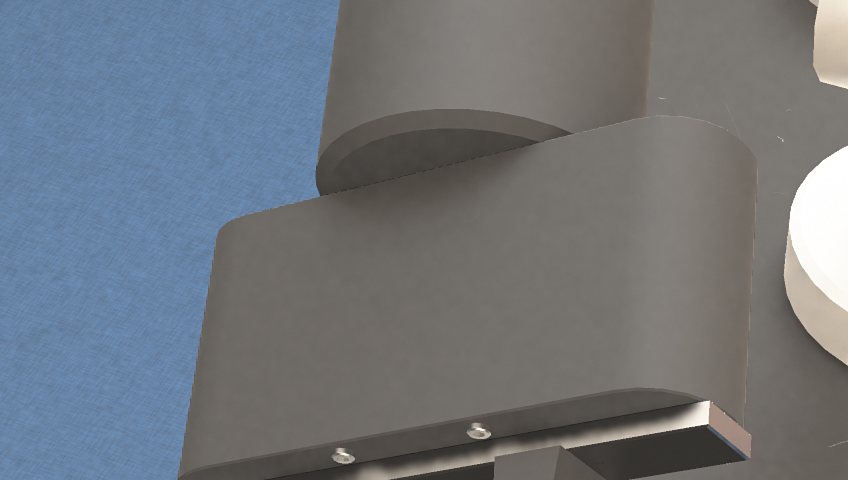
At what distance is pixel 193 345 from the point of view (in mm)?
2422

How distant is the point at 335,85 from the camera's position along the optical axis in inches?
23.73

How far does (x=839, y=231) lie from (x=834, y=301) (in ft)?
0.124

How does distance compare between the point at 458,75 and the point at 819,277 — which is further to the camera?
the point at 819,277

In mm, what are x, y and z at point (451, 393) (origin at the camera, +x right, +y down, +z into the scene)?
(6, 31, 558)

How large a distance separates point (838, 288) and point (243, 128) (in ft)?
5.266

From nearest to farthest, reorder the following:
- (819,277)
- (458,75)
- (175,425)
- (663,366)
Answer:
(663,366) → (458,75) → (819,277) → (175,425)

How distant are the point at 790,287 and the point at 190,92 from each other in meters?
1.623

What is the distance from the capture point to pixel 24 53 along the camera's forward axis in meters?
2.733

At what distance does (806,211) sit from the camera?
1.115m

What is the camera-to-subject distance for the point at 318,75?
270.6 centimetres

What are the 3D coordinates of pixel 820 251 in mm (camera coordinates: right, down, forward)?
(159, 5, 1097)

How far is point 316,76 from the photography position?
2704mm

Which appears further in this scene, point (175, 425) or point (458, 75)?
point (175, 425)

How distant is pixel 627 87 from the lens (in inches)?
23.52

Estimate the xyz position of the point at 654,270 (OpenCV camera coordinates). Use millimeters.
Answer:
(46, 6, 545)

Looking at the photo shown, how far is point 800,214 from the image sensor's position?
3.652 ft

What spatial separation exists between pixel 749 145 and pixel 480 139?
63.5 cm

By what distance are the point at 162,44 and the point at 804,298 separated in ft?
5.602

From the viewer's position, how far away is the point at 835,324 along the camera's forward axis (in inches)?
42.77

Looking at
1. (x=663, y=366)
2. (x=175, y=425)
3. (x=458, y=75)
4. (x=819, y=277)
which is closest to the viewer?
(x=663, y=366)

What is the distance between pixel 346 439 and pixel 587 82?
0.093 meters

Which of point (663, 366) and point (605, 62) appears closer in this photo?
point (663, 366)
